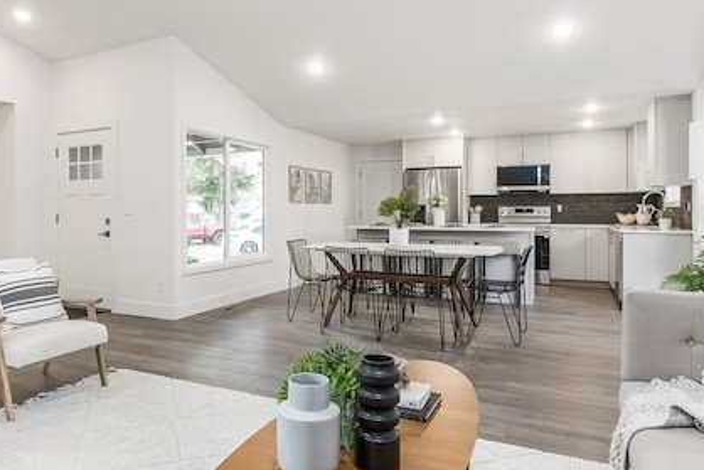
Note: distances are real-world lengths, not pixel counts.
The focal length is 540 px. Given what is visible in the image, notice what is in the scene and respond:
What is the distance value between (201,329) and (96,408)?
1997 mm

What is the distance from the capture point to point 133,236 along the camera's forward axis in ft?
17.8

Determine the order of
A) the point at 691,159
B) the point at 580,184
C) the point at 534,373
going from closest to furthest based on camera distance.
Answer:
the point at 691,159 < the point at 534,373 < the point at 580,184

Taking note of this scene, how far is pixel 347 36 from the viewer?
521 cm

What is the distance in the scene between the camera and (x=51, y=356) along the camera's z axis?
2.86 m

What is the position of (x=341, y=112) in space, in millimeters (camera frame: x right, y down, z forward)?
(-165, -1568, 6820)

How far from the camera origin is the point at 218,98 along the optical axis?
598 centimetres

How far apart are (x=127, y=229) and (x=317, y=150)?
12.0 feet

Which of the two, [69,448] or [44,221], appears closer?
[69,448]

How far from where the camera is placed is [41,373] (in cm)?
344

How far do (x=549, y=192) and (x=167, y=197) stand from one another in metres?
5.87

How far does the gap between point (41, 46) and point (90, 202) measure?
1.78 m

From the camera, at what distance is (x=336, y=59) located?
5637 mm

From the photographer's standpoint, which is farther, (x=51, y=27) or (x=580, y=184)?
(x=580, y=184)

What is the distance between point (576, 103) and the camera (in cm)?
633

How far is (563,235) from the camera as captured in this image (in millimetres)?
8166

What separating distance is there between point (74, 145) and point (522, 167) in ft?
20.8

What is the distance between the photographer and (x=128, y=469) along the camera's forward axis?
2222 mm

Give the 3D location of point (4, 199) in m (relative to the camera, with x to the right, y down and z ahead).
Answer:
(-3.84, -0.39, 5.48)

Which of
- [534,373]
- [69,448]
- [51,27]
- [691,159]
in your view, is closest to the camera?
[69,448]

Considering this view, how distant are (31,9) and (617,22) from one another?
5.25 meters

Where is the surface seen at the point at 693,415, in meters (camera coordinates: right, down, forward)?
(1.02, 0.55, 1.79)

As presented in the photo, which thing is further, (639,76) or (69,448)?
(639,76)
